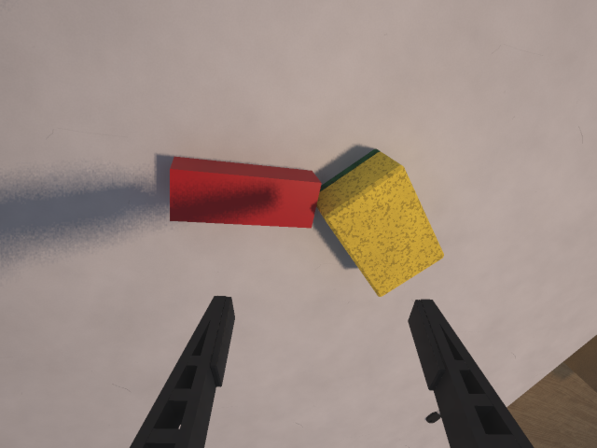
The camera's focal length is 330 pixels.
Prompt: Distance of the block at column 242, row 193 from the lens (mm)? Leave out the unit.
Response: 195

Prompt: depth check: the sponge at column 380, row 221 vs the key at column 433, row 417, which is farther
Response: key

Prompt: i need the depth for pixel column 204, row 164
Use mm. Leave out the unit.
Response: 195

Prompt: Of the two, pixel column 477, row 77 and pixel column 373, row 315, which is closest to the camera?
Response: pixel column 477, row 77

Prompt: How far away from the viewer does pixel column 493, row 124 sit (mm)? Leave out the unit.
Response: 238

